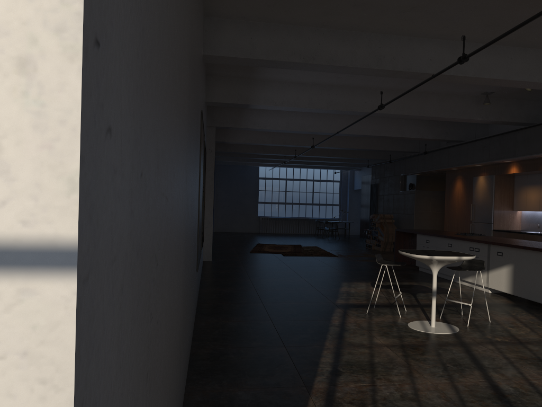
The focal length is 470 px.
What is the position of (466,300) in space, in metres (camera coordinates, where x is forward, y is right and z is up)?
(7.81, 2.93, -1.45)

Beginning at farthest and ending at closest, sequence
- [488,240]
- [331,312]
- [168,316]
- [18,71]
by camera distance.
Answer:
[488,240], [331,312], [168,316], [18,71]

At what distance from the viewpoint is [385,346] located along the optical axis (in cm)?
507

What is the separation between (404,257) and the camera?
41.6ft

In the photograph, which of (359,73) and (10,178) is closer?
(10,178)

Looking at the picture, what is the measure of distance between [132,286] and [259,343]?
4.20m

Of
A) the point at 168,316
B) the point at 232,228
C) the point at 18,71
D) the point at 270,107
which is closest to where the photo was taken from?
the point at 18,71

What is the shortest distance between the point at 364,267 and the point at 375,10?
7.14 meters

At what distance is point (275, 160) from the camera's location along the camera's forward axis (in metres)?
21.9

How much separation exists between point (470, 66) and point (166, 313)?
646cm

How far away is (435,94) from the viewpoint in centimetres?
992

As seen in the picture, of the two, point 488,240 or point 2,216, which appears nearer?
point 2,216

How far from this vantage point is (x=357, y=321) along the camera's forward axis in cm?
614

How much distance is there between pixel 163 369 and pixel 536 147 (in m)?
9.96

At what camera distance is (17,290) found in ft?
1.90

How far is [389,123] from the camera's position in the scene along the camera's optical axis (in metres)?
12.8

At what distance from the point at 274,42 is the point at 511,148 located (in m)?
6.74

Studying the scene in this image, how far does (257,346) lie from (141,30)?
428 cm

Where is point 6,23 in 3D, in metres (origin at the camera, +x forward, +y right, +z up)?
(0.57, -0.35, 0.23)

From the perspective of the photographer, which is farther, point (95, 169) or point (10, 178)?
point (95, 169)

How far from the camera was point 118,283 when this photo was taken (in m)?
0.87

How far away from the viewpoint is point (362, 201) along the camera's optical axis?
24.1 m

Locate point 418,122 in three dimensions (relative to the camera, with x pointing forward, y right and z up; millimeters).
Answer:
(12928, 3527, 2509)
